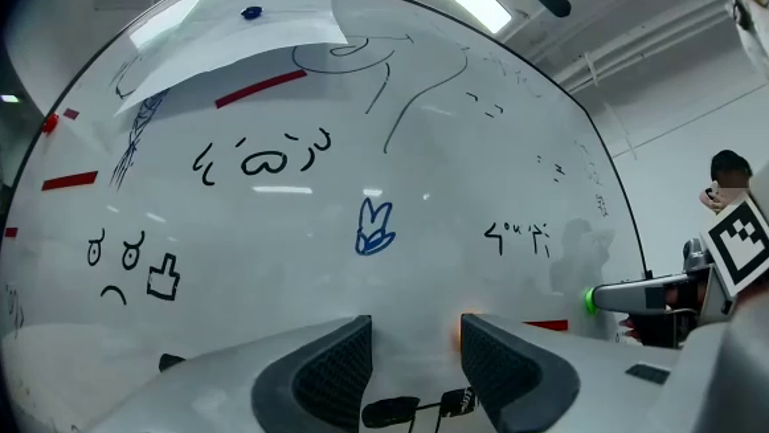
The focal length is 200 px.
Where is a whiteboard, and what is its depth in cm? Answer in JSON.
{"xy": [405, 176], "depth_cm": 14.4}
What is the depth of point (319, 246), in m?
0.107
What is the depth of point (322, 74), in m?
0.148
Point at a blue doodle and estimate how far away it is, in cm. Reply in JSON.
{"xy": [373, 237], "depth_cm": 12.1}
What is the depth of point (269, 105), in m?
0.121
